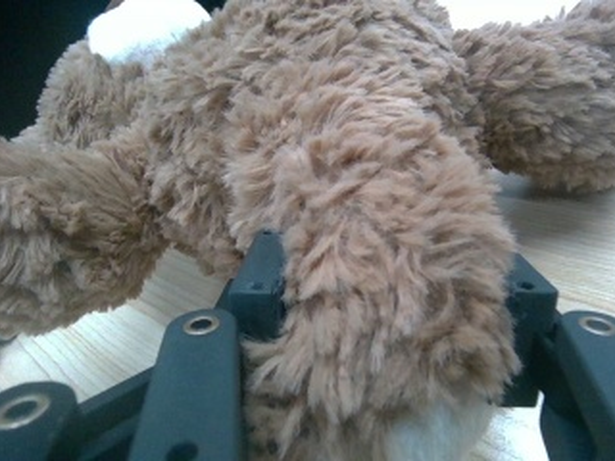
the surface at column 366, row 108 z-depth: 3.4 in
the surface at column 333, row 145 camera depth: 3.2 in
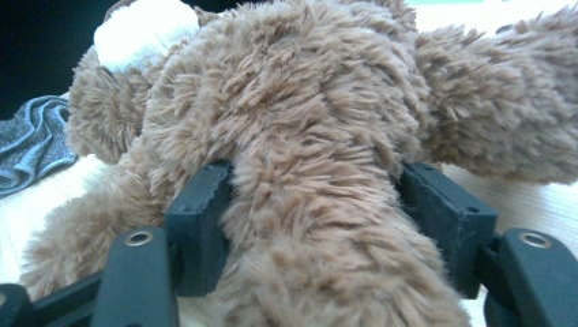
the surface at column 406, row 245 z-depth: 2.6 in
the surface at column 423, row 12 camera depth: 14.8 in
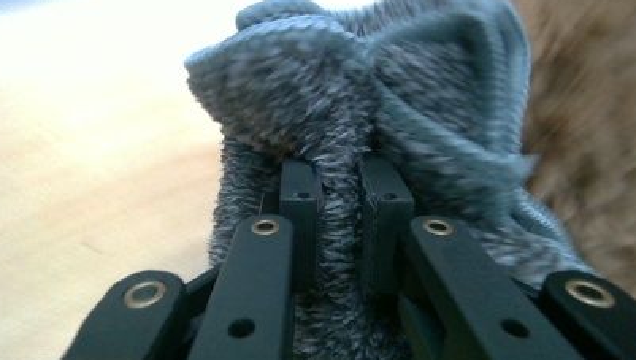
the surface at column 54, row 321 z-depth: 6.4 in
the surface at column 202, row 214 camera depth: 7.7 in
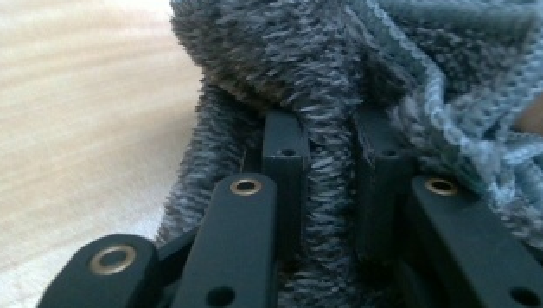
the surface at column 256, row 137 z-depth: 4.4 in
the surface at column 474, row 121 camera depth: 3.0 in
